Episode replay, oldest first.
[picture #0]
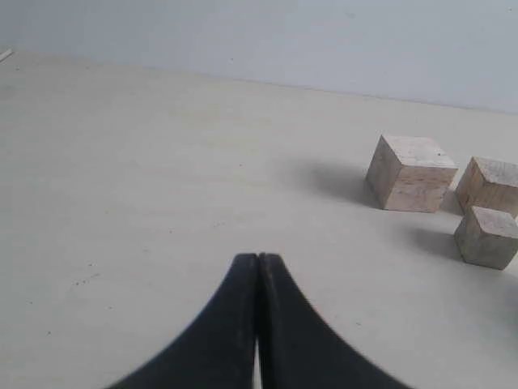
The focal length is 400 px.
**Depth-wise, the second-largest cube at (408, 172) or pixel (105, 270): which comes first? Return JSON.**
{"answer": "pixel (105, 270)"}

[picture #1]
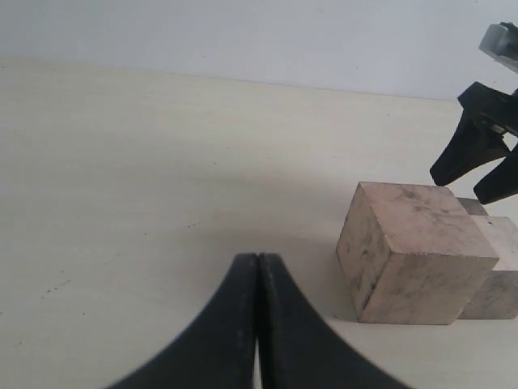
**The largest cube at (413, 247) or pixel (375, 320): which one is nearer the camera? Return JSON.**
{"answer": "largest cube at (413, 247)"}

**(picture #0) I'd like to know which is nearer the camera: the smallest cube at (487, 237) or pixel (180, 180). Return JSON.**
{"answer": "smallest cube at (487, 237)"}

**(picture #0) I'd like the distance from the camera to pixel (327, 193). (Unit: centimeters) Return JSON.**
{"answer_cm": 44.5}

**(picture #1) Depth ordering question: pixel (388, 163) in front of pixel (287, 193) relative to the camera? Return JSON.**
{"answer": false}

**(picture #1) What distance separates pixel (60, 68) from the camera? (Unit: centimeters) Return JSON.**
{"answer_cm": 63.5}

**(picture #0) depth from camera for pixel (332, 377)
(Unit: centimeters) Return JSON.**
{"answer_cm": 6.1}

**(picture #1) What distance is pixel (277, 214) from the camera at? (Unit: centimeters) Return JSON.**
{"answer_cm": 40.6}

